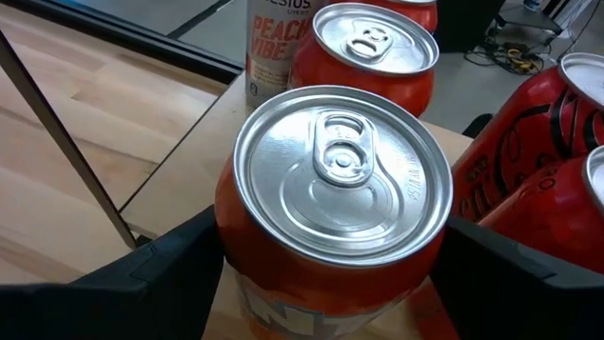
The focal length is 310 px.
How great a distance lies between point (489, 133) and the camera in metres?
0.17

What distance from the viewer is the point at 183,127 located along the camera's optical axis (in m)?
0.30

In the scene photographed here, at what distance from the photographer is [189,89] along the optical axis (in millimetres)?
336

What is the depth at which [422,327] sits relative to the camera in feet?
0.55

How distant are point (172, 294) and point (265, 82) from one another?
0.640ft

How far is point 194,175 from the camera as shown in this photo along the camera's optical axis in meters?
0.22

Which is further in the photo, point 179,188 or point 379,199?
point 179,188

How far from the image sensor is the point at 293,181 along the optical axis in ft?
0.24

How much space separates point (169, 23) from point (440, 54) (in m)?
1.85

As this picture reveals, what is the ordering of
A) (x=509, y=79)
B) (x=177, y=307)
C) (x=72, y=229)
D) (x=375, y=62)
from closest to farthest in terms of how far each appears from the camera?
(x=177, y=307), (x=375, y=62), (x=72, y=229), (x=509, y=79)

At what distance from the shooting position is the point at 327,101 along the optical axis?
3.54 inches

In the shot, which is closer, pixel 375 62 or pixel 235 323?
pixel 375 62

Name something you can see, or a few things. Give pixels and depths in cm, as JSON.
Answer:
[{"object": "Fanta can", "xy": [330, 218], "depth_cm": 7.0}]

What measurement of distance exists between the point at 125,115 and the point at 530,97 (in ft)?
1.05

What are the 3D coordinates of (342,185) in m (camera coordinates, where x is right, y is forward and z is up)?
(0.010, 0.075, -0.004)

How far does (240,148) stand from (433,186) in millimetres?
49

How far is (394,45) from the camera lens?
0.13 metres

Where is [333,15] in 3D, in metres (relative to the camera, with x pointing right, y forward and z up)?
(0.014, 0.137, 0.068)
